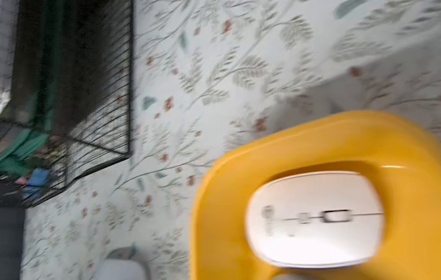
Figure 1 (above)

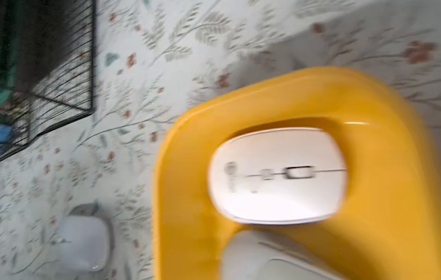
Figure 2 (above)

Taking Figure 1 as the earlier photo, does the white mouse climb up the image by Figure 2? yes
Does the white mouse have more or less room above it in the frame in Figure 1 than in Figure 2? more
